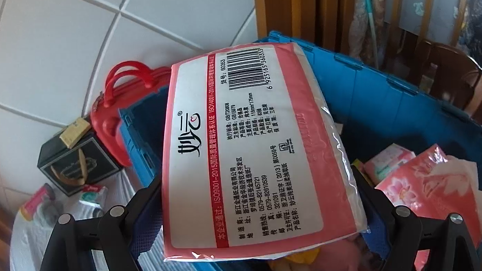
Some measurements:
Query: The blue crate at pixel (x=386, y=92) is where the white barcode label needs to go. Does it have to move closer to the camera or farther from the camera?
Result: Farther.
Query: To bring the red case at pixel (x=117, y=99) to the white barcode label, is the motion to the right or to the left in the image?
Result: Right.
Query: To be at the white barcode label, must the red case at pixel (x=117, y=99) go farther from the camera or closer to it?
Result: Closer.
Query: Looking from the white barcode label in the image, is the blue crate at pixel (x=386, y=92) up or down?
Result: Up.
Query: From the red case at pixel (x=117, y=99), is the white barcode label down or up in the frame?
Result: Down.
